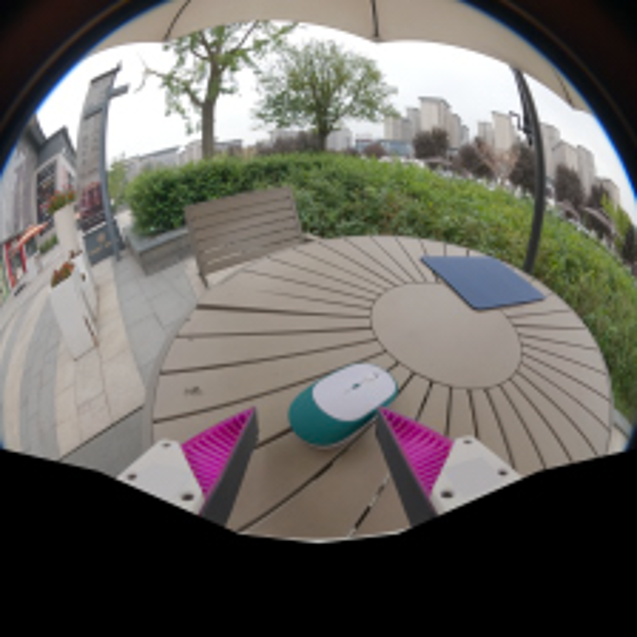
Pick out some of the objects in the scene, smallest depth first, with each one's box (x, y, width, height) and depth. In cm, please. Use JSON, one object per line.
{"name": "teal and white mouse", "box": [290, 364, 108, 85], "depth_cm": 18.3}
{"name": "blue mouse pad", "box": [421, 256, 125, 54], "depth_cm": 40.4}
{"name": "brown wooden bench", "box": [185, 188, 131, 96], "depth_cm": 89.9}

